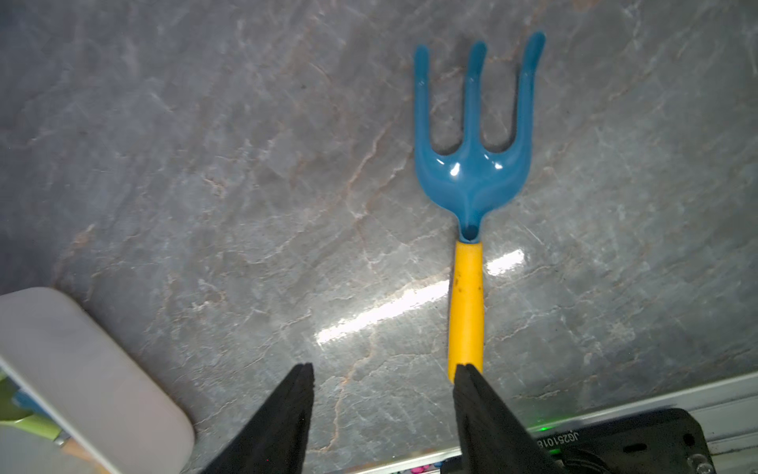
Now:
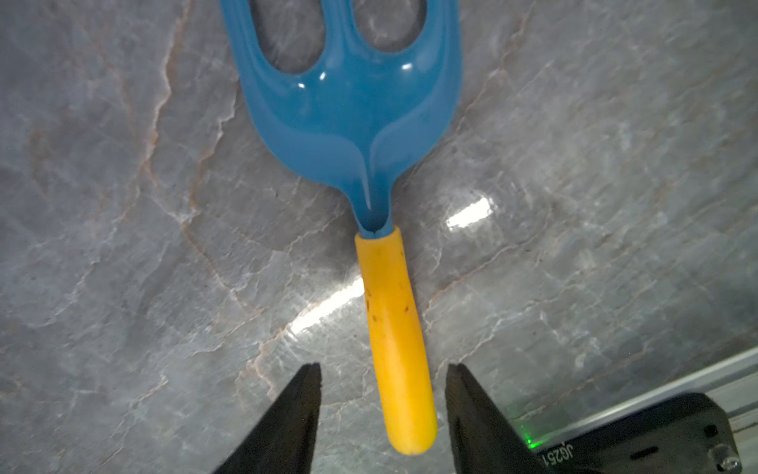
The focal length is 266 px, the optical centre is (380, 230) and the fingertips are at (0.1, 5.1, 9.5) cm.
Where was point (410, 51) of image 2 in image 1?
[505, 154]
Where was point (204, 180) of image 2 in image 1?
[376, 197]
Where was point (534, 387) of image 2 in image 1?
[552, 372]
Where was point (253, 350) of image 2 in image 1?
[370, 304]
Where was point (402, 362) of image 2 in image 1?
[471, 321]
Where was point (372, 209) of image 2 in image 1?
[469, 228]
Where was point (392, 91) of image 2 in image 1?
[492, 171]
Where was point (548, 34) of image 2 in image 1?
[578, 153]
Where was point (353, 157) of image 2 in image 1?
[463, 199]
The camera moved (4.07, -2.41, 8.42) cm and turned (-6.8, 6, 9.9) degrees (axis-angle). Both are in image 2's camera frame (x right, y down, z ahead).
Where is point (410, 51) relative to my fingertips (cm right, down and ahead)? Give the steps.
In image 1: (505, 154)
Lens distortion: small
With the camera's turn undone = (505, 154) rotated by (6.8, -6, -9.9) degrees = (460, 104)
Parallax in y = 104 - 51 = 53 px
Pixels from centre = 104 - 230 = -126 px
Depth = (focal length * move down - pixels from centre * move ahead) / parallax = (266 * (-2.41) - (-126) * 8.42) / 53 = (-641.06 - (-1060.92)) / 53 = 419.86 / 53 = 7.9 cm
Right of the camera: about 0.9 cm
Down from the camera: about -5.0 cm
From the fingertips = (right, down, depth) - fingertips = (0.9, -5.0, 7.9) - (0.1, 5.1, 9.5) = (0.8, -10.1, -1.6) cm
Would the fingertips close on that exact spot? no
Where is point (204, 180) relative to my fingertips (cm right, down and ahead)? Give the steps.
In image 1: (376, 197)
Lens distortion: small
With the camera's turn undone = (376, 197) rotated by (6.8, -6, -9.9) degrees = (339, 168)
Parallax in x = 339 - 204 = 135 px
Pixels from centre = 339 - 380 = -41 px
Depth = (focal length * move right - pixels from centre * move ahead) / parallax = (266 * 4.07 - (-41) * 8.42) / 135 = (1082.62 - (-345.22)) / 135 = 1427.84 / 135 = 10.6 cm
Right of the camera: about -7.1 cm
Down from the camera: about -1.8 cm
From the fingertips = (right, down, depth) - fingertips = (-7.1, -1.8, 10.6) - (0.1, 5.1, 9.5) = (-7.2, -6.9, 1.1) cm
Would the fingertips close on that exact spot? no
